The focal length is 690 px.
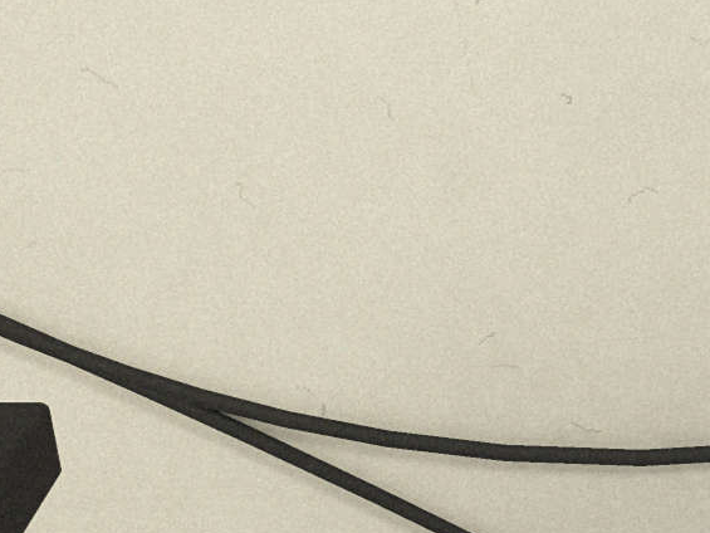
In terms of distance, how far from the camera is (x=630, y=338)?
204 mm

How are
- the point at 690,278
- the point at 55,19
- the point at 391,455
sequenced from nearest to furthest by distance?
the point at 55,19 → the point at 690,278 → the point at 391,455

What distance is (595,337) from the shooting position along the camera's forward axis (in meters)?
0.204

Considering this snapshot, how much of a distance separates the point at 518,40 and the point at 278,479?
149 millimetres

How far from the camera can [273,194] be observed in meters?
0.186

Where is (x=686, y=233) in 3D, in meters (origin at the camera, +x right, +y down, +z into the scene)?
(0.092, -0.009, 0.192)

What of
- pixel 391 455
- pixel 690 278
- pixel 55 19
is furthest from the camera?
pixel 391 455

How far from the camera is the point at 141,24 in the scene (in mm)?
169

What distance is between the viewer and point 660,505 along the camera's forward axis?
229mm

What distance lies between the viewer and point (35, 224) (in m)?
0.189

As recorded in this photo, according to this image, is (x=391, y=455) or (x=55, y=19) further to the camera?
(x=391, y=455)

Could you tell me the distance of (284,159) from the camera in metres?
0.183

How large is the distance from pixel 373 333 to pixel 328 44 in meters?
0.082

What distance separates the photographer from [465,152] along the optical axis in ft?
0.599

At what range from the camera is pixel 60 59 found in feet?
0.566

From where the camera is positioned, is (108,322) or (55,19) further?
(108,322)

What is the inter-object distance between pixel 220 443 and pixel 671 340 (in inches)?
5.52

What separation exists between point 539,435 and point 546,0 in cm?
12.8

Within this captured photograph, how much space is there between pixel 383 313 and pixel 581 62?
0.085 metres

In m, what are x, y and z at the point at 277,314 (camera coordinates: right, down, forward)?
(-0.022, 0.014, 0.200)

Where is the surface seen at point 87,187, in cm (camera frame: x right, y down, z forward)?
(-7.1, -2.1, 18.5)
